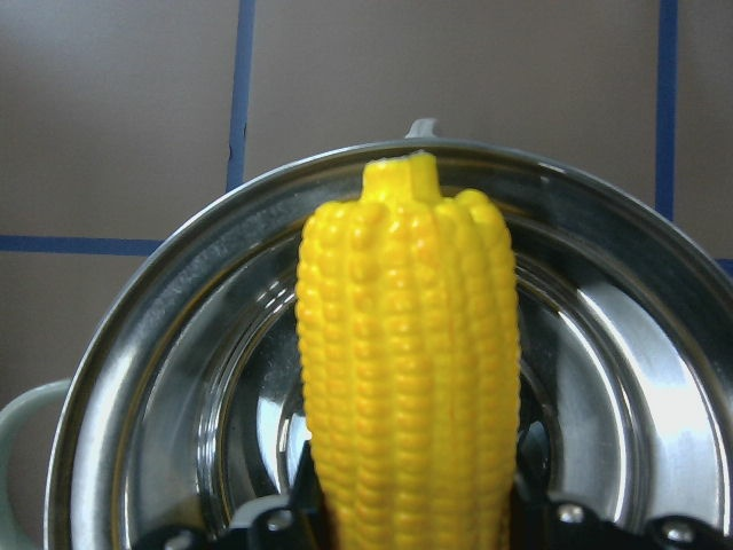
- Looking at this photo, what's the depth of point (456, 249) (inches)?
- Approx. 4.8 in.
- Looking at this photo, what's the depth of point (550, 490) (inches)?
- Approx. 9.7 in.
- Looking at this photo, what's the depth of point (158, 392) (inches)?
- Approx. 7.6 in.
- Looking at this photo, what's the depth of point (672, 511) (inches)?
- Approx. 7.6 in.
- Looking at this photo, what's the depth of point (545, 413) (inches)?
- Approx. 9.8 in.
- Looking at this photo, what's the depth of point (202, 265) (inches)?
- Approx. 7.3 in.
